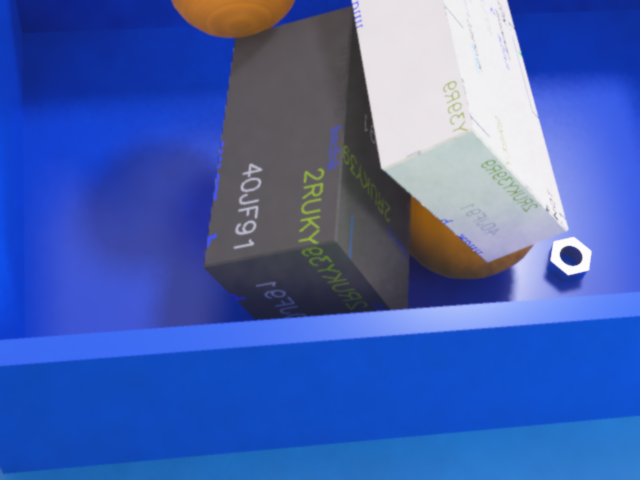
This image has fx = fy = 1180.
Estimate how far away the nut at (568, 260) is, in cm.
60.4
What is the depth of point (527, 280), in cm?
60.4
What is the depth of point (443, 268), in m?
0.566
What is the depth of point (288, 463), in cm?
54.7
